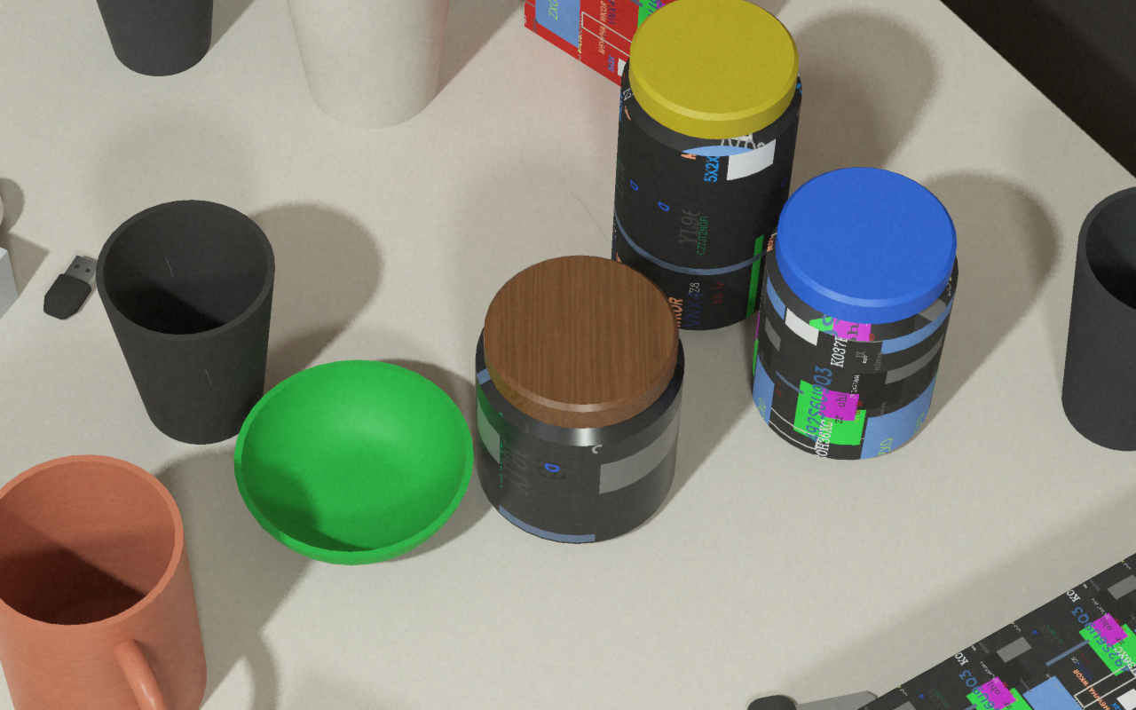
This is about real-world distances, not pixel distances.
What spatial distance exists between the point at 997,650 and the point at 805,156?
28.6cm

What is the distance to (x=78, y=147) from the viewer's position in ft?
4.06

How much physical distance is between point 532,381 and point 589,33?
0.26 metres

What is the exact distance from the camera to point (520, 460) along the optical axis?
1.07 m

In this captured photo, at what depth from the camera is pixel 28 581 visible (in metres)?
1.06

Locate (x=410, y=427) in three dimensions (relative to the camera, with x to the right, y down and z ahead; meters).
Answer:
(-0.065, 0.030, 1.136)

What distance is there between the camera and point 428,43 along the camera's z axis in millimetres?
1212

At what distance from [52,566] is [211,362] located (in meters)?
0.10

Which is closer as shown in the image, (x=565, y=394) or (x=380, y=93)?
(x=565, y=394)

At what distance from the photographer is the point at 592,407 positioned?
104.2 centimetres

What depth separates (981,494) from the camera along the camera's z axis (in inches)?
44.77

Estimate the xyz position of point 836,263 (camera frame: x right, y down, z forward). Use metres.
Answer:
(0.104, -0.036, 1.069)

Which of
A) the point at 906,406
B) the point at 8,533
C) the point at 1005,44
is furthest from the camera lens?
the point at 1005,44

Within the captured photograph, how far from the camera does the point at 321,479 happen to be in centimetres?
113.0

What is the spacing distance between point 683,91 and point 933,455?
194mm

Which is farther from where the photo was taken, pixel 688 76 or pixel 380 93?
pixel 380 93

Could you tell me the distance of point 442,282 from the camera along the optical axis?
47.10 inches
